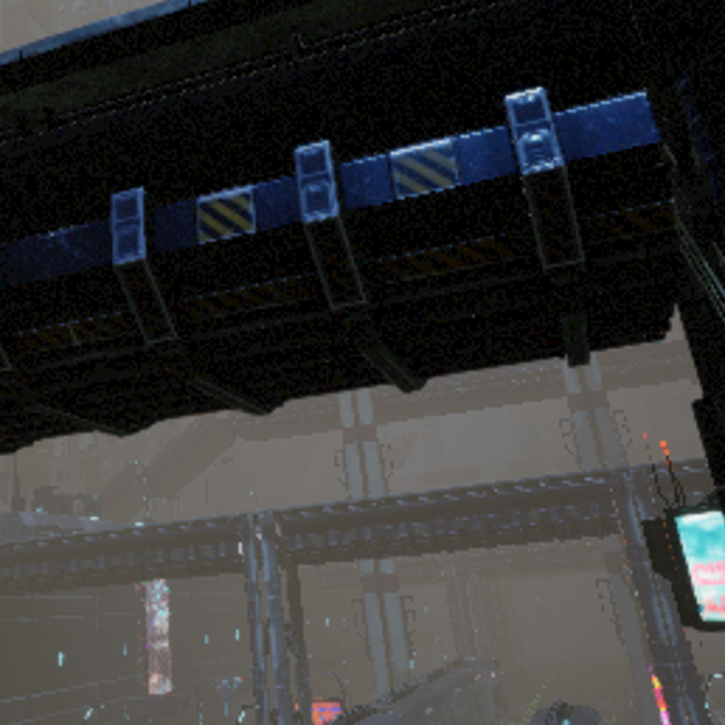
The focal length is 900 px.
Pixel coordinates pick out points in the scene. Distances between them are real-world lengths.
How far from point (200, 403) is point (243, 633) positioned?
64.5 meters

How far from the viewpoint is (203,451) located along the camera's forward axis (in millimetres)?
66110

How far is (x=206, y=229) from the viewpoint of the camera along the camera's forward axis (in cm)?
586

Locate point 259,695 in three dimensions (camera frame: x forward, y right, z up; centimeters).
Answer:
(3522, -410, -1187)

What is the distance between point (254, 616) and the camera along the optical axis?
35.8m

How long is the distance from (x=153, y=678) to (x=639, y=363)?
3429 centimetres

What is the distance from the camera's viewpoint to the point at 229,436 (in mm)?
67698

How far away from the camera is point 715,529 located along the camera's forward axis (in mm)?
13183

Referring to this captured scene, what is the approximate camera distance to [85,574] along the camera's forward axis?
125 feet

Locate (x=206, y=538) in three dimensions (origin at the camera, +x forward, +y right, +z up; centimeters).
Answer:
(3675, -645, -671)

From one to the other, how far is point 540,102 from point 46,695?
4388cm

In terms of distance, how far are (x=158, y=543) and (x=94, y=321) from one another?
32.5 metres

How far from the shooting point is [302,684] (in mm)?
37478

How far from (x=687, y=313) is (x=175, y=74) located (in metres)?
4.46

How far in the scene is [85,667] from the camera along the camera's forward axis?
46.9m

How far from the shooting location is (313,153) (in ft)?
18.6

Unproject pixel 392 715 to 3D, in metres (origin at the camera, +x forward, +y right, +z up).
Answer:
(36.22, 0.67, -12.55)
